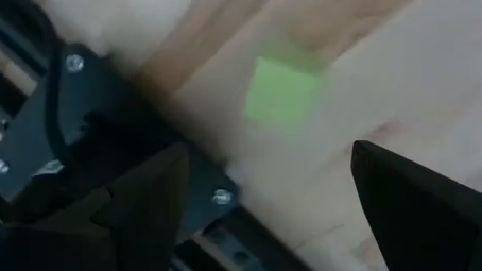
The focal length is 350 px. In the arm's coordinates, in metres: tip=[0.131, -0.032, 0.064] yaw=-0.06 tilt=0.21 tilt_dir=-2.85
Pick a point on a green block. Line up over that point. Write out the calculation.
Green block: pixel (288, 82)
Going straight down, the gripper lands at: (283, 94)
Gap right in the image ≈ 0.003 m
Gap up in the image ≈ 0.006 m
Image right, in the arm's axes = (cos(yaw), sin(yaw)) = (cos(-0.06), sin(-0.06)) = (0.998, -0.060)
Image up, in the arm's axes = (-sin(yaw), cos(yaw)) = (0.060, 0.998)
Move = gap right · image right + gap up · image up = 0.003 · (0.998, -0.060) + 0.006 · (0.060, 0.998) = (0.003, 0.006) m
Goal = tip + move = (0.131, -0.032) + (0.003, 0.006) = (0.134, -0.026) m
Length of the move = √(0.003² + 0.006²) = 0.007 m
Lined up to begin with (within 0.02 m)? 0.007 < 0.02, so yes
